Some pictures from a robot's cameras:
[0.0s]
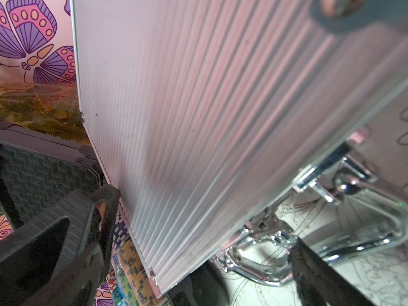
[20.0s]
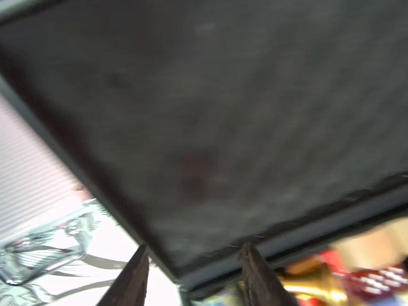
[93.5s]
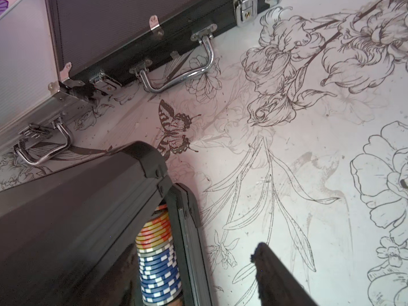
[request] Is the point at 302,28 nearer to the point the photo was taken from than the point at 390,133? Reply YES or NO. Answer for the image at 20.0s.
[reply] YES
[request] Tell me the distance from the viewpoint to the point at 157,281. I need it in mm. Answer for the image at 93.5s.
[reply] 176 millimeters.
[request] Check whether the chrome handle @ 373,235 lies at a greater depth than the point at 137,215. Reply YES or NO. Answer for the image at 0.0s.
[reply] NO
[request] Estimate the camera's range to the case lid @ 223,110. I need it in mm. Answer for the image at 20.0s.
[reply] Its depth is about 105 millimeters.
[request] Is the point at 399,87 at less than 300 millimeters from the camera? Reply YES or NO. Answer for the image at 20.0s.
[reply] YES
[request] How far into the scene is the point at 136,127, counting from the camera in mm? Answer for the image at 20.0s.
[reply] It's about 98 millimeters away.
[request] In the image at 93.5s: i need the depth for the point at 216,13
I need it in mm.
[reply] 222 millimeters from the camera.
